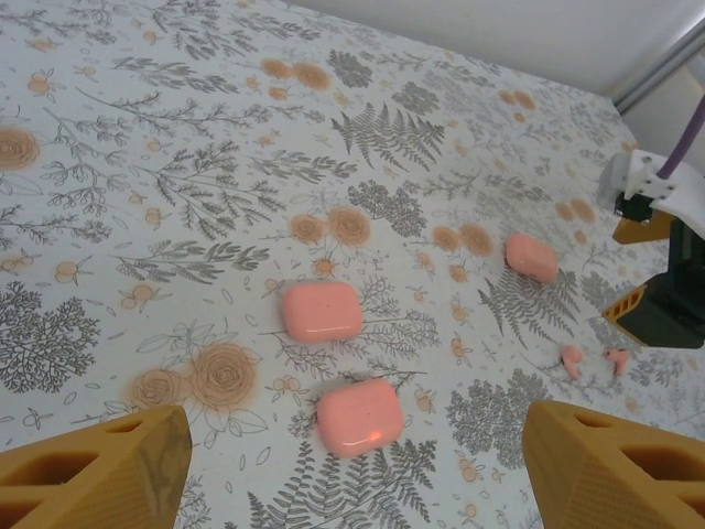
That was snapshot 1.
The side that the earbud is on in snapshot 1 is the right.
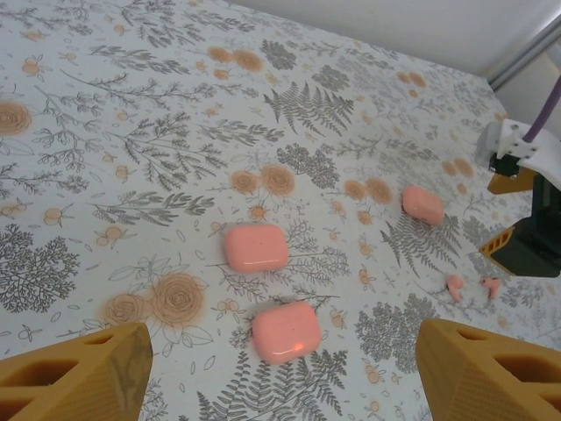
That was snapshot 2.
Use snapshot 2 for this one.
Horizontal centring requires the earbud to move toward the left.
